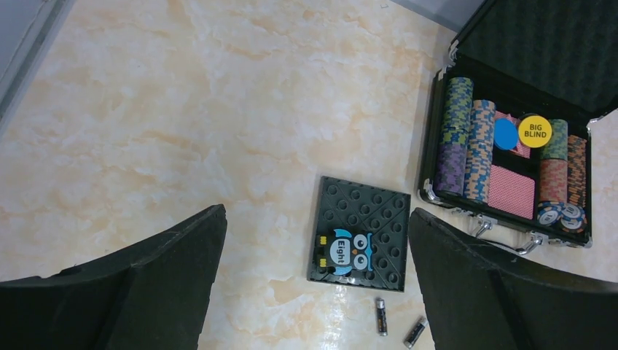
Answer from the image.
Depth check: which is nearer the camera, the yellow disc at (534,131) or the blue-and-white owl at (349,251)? The blue-and-white owl, I think.
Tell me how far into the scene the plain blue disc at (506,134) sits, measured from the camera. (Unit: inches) 19.1 inches.
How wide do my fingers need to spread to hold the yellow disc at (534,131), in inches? Maybe 2.0 inches.
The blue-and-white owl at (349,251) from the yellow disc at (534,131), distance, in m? approx 0.367 metres
